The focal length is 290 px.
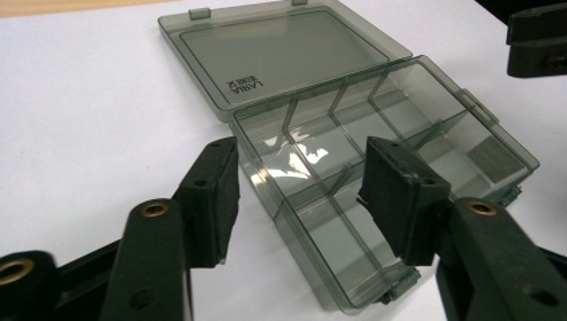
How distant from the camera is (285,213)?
0.161 metres

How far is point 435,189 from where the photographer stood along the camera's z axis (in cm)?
7.7

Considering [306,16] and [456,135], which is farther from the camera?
[306,16]

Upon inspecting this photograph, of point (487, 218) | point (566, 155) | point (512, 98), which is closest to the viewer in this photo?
point (487, 218)

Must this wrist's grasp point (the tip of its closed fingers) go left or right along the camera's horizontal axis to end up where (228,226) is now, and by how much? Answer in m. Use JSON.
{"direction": "left", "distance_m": 0.027}

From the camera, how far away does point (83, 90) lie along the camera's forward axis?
0.699 ft

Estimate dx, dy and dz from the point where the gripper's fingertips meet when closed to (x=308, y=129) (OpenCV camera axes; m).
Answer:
(0.010, -0.028, 0.128)

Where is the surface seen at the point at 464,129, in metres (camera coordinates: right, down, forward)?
(0.159, -0.028, 0.254)

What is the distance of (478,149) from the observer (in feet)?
0.823

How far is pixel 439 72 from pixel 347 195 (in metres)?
0.146

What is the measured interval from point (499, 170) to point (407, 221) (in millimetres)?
216

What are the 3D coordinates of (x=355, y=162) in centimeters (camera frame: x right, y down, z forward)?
(5.7, 0.2, 23.4)

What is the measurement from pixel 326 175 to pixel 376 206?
0.120 metres

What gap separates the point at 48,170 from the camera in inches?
7.01

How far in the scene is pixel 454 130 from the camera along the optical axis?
263 mm

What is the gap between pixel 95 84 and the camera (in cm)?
21.8

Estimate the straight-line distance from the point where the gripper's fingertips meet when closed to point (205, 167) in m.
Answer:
0.042

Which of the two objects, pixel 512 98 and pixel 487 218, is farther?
pixel 512 98

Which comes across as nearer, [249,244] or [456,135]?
[249,244]

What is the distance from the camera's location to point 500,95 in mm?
334

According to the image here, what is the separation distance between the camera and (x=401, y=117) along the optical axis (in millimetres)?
274

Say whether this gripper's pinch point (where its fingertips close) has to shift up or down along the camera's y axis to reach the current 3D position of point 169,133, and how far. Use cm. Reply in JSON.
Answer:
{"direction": "up", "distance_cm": 2.2}

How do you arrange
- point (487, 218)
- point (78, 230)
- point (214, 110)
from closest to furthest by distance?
point (487, 218)
point (78, 230)
point (214, 110)

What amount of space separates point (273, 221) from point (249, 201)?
0.022 m

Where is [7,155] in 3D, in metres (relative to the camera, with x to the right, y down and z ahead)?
(-0.169, -0.003, 0.177)

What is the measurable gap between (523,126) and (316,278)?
0.973 ft

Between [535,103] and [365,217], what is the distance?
29.5 centimetres
